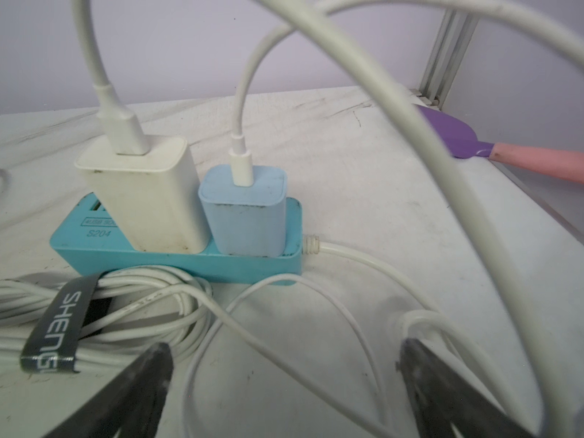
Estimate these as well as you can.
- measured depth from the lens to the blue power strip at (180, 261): 152 millimeters
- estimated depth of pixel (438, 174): 67 millimeters
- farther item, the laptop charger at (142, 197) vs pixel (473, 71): Pixel (473, 71)
